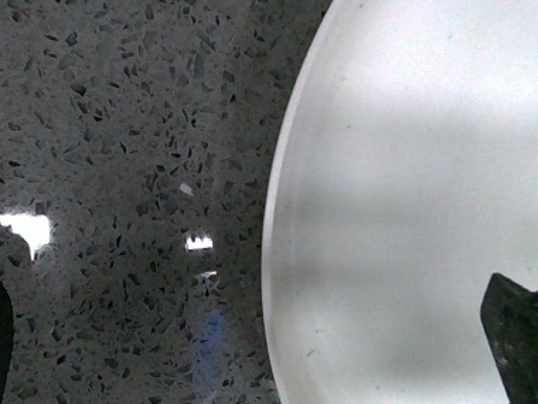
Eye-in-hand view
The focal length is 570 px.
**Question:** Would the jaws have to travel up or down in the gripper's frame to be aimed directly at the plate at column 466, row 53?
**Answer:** up

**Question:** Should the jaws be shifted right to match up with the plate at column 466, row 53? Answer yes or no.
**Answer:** yes

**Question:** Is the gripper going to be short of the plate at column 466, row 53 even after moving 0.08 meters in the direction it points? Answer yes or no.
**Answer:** no

